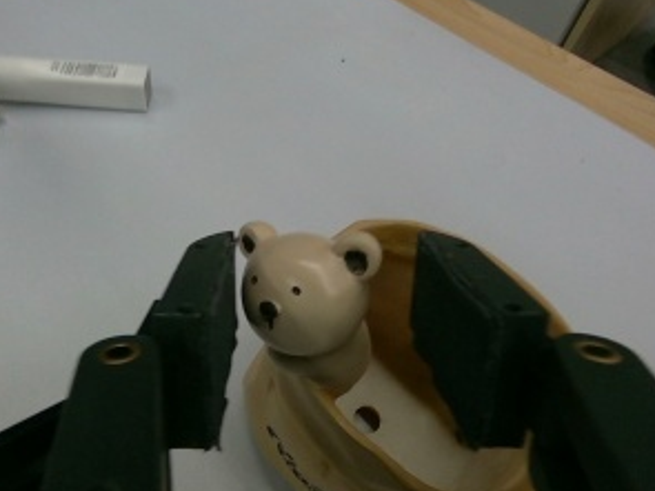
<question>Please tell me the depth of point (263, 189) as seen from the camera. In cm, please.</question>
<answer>approximately 24.4 cm</answer>
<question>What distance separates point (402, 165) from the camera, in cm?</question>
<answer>approximately 26.9 cm</answer>
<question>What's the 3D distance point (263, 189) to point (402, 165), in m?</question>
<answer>approximately 0.080 m</answer>
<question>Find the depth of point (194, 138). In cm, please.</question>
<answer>approximately 25.9 cm</answer>
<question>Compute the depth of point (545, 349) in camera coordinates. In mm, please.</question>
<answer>approximately 75 mm</answer>
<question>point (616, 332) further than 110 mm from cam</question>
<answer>yep</answer>
